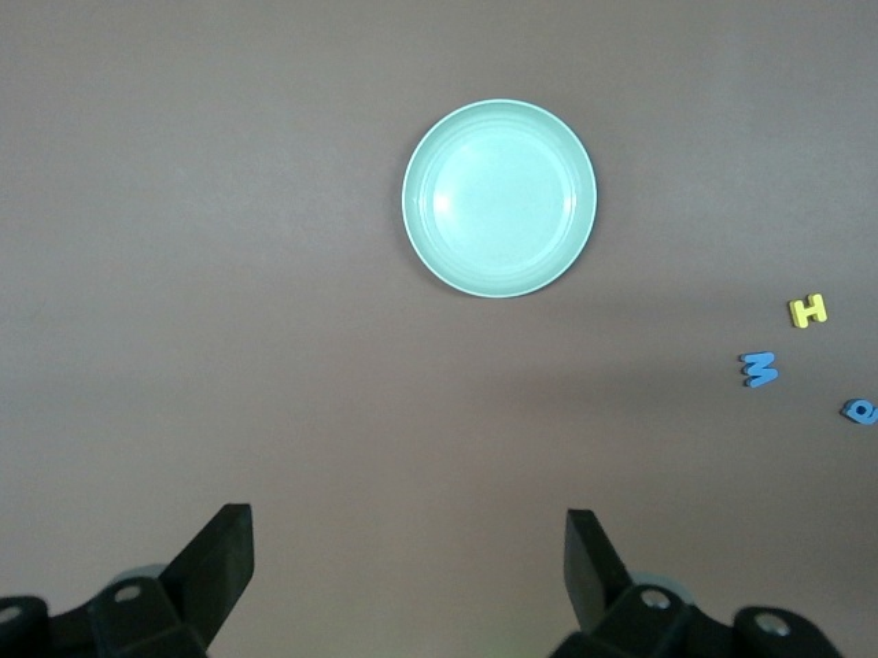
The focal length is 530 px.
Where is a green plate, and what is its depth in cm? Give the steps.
Location: (498, 185)
Edge pixels: (499, 100), (499, 296)
Apparent size = 296 − 100 = 196 px
True size ≈ 19.8 cm
Depth = focal length × true size ÷ apparent size = 530 × 19.8 ÷ 196 = 53.5 cm
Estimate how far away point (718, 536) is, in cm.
62.7
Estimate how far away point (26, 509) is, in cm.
65.2
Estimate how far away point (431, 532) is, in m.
0.638
